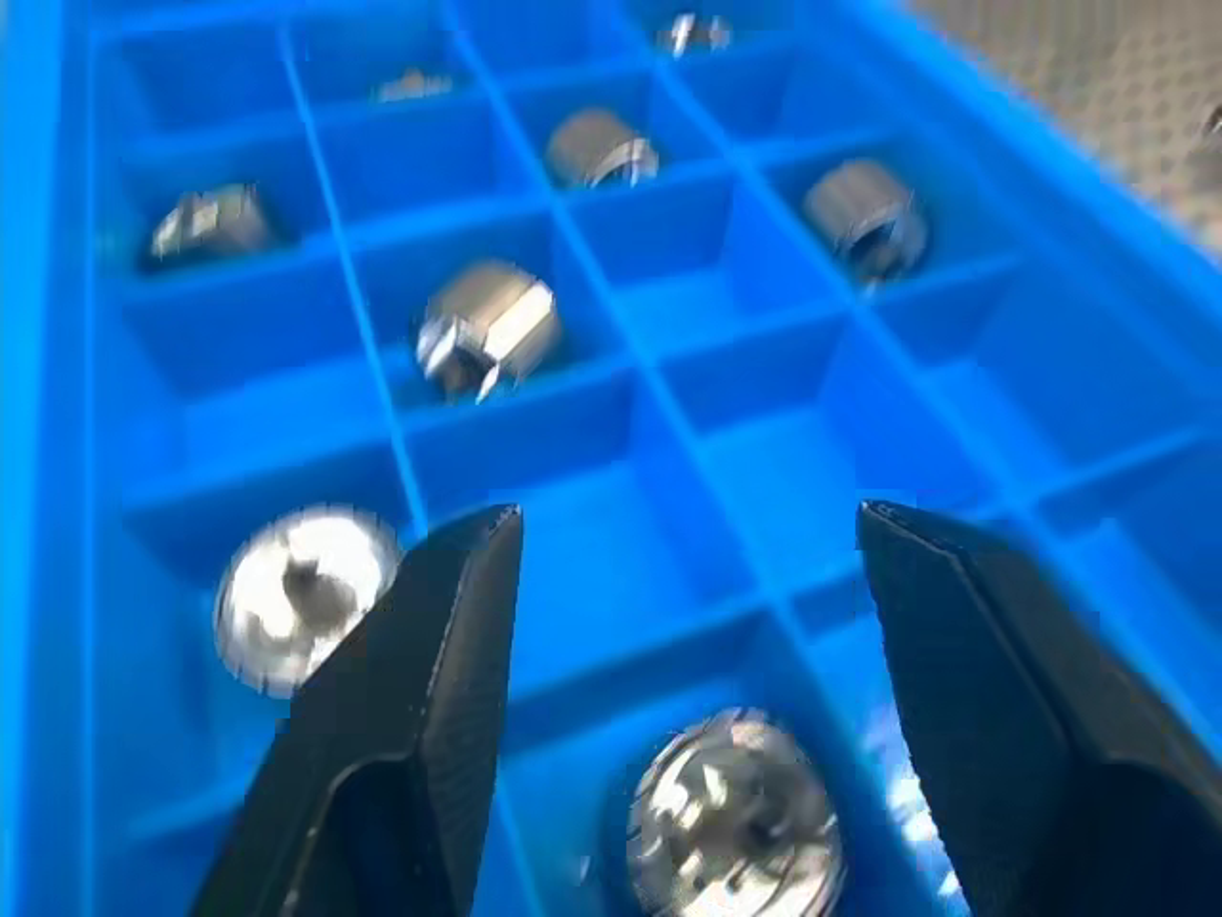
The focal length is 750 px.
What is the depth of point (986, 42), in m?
0.331
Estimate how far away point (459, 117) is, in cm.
21.6
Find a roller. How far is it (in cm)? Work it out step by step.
Position in the image: (734, 830)
Opposite edges: (627, 811), (833, 811)
Size in pixels = 833 - 627 = 206 px
Actual size ≈ 3.3 cm
Distance from the camera = focal length · actual size / size in pixels = 750 · 3.3 / 206 = 12.0 cm
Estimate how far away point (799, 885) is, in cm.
11.2
